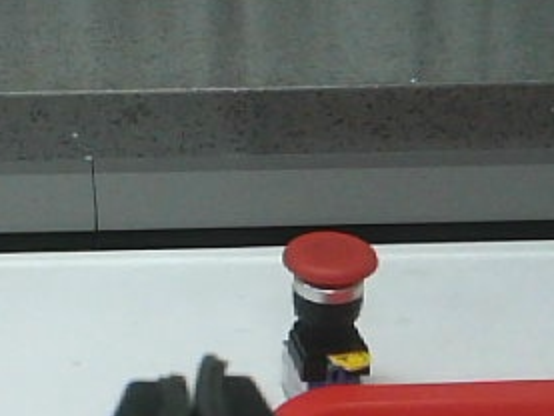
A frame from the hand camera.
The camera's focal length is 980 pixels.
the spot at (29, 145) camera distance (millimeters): 525
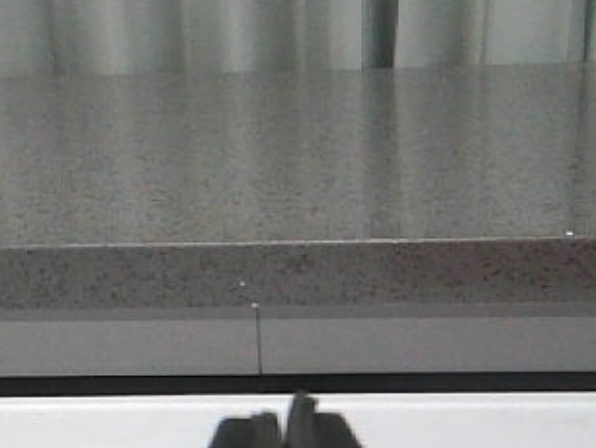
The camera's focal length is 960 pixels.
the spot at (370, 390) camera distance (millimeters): 577
